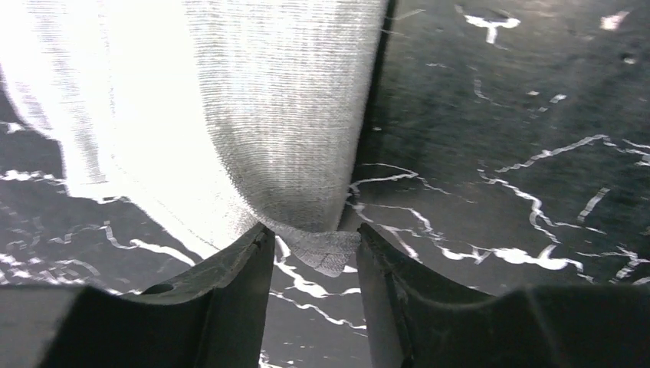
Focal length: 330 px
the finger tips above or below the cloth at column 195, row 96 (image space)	below
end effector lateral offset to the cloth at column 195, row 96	4.8 centimeters to the left
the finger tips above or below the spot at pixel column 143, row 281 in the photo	above
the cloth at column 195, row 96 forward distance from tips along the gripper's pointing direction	3.3 centimeters
